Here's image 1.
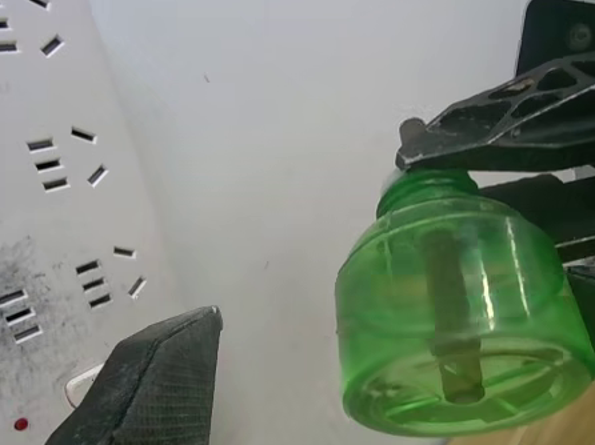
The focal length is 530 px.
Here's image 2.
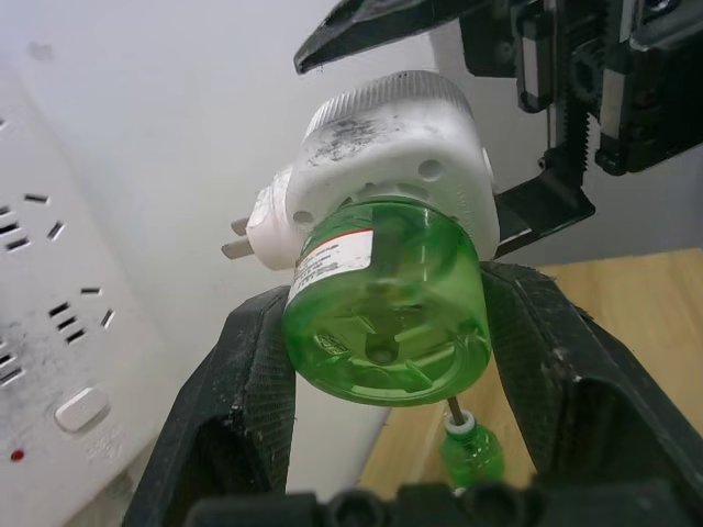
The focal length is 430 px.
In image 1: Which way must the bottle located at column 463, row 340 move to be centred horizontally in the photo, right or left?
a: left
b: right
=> a
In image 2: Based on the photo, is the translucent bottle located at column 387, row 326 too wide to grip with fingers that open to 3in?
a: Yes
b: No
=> b
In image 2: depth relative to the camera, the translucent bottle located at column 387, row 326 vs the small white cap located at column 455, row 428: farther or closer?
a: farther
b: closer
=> b
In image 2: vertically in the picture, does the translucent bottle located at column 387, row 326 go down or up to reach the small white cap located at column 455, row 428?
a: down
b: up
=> a
